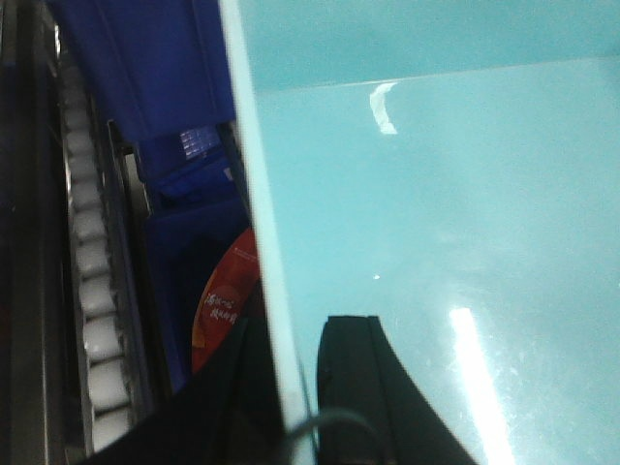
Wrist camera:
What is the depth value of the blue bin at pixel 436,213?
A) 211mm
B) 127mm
A)
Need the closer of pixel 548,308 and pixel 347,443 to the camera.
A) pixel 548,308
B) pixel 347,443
B)
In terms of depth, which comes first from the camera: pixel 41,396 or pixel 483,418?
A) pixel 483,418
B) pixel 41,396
A)
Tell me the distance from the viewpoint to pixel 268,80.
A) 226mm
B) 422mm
A)
